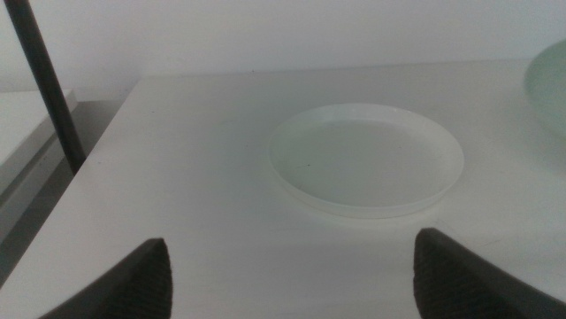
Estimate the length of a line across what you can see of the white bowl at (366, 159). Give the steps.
Actual size ≈ 18.3 cm
Edges: (270, 160), (462, 160)
Size in pixels = 462 − 270 = 192 px
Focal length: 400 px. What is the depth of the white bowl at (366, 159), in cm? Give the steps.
Depth = focal length × actual size / size in pixels = 400 × 18.3 / 192 = 38.1 cm
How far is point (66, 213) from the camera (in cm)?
35.8
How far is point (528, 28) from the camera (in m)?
0.599
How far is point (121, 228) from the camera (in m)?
0.339
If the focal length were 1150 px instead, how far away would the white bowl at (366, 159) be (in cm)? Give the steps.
Depth = focal length × actual size / size in pixels = 1150 × 18.3 / 192 = 109.6 cm
